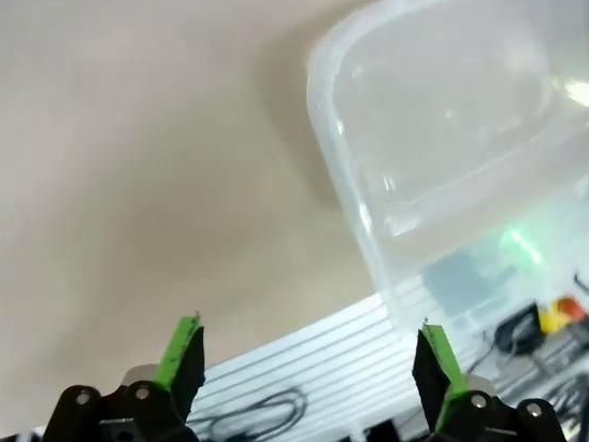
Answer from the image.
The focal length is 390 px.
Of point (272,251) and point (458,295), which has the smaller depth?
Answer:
point (272,251)
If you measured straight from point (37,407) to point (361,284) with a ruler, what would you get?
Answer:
about 36.4 centimetres
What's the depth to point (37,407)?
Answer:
about 32.0 centimetres
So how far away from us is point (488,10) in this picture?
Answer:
about 23.3 centimetres
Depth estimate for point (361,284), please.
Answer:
about 32.0 centimetres
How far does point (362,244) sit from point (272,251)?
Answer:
about 7.1 centimetres
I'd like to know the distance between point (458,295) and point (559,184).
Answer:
about 23.8 centimetres
